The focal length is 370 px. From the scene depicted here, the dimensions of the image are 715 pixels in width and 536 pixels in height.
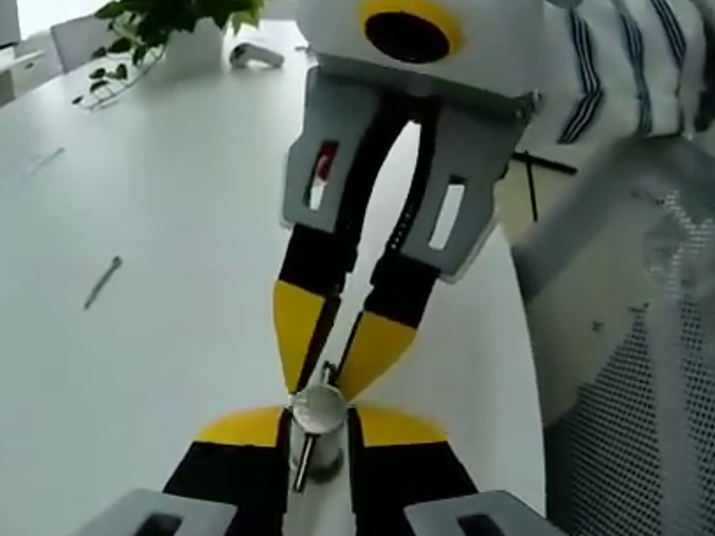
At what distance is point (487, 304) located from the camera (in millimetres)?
255

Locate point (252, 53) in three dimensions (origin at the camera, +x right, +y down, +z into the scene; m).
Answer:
(-0.220, -0.468, 0.693)

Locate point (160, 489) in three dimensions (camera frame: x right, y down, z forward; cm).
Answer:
(-9.0, 11.0, 13.8)

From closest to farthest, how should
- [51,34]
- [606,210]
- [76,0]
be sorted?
[606,210] → [51,34] → [76,0]

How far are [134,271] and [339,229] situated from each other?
0.193 meters

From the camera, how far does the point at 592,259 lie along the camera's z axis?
0.245 metres

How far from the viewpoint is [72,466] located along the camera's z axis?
0.132m

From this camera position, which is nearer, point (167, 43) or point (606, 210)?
point (606, 210)

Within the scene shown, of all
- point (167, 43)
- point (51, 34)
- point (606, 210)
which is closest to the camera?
point (606, 210)

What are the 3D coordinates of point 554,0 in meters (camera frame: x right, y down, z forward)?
(0.061, -0.075, 0.076)

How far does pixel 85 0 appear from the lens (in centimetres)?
188.7

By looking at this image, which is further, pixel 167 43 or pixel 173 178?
pixel 167 43

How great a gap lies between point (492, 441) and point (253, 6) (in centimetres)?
87.6

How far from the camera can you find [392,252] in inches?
5.12

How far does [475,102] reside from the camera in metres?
0.111

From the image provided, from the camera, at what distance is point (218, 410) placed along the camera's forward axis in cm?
17.8

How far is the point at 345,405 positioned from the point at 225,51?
1.024m

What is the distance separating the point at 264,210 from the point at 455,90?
0.235 m

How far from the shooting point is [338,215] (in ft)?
0.431

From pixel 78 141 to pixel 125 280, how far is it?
35.0 centimetres

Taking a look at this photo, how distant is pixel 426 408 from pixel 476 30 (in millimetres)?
179

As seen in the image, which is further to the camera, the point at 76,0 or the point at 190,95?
the point at 76,0

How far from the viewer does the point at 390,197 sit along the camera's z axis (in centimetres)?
34.4
